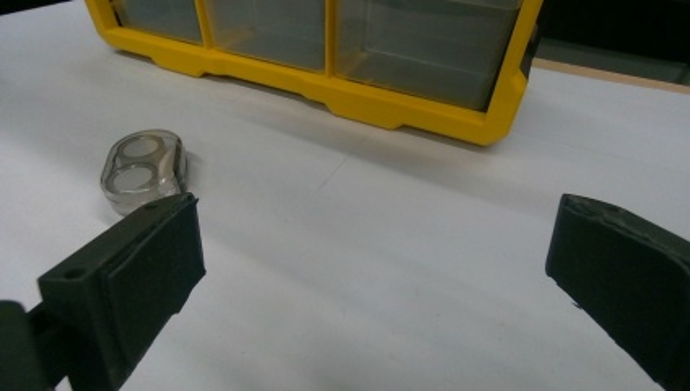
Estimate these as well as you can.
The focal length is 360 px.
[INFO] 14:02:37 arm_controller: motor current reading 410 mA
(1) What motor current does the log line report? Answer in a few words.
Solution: 410 mA
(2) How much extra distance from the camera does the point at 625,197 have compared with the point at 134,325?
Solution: 15 cm.
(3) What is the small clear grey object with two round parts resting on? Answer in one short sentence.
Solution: It is resting on a white surface.
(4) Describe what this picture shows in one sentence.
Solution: Two dark gripper fingers reach over a white surface that holds a small see-through grey object with two round parts and a yellow-framed unit with clear compartments.
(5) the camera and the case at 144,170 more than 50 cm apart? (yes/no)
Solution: No.
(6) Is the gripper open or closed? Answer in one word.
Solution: Open
